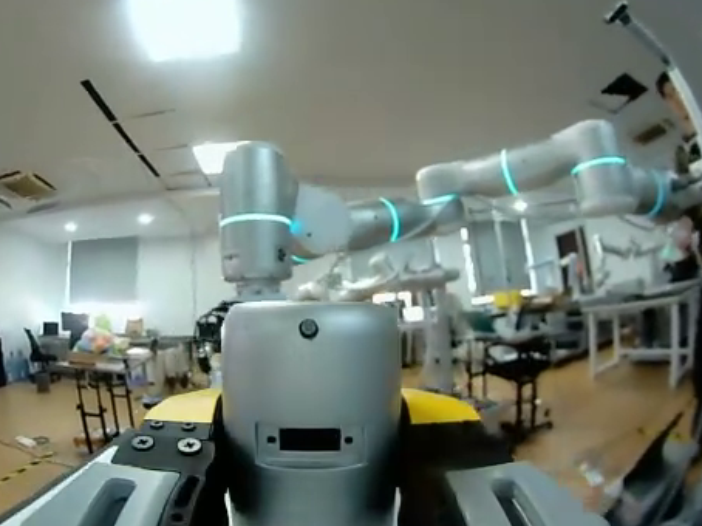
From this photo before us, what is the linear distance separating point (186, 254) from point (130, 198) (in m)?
1.400

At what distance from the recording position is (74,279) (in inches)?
150.40

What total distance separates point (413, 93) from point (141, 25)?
6.915 ft

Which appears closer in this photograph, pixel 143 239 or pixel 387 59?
pixel 387 59

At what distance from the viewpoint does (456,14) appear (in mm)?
1566

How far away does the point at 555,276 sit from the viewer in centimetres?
456.3

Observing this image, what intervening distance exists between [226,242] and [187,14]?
1704mm

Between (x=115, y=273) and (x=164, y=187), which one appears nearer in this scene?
(x=164, y=187)

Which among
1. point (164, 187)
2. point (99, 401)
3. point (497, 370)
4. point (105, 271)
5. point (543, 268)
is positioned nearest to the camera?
point (99, 401)

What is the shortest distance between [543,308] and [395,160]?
8.502 feet

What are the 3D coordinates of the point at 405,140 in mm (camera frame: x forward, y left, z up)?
(3206, -588, 1265)

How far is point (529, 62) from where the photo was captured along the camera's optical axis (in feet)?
6.485

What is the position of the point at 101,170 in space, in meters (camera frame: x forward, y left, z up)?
(2.695, 2.686, 0.991)

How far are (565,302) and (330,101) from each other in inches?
149.25

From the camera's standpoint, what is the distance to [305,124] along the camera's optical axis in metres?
2.756

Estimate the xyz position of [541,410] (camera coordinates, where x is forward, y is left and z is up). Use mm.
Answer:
(2151, -1582, -1201)

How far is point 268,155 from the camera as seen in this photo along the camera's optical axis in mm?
417

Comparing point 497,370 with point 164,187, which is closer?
point 497,370

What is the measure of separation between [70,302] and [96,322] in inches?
130.36

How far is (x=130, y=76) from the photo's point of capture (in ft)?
5.296

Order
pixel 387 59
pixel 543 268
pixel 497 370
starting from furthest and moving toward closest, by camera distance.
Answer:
pixel 543 268 > pixel 497 370 > pixel 387 59

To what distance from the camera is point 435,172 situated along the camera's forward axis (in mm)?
727

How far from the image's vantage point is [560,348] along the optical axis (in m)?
3.693
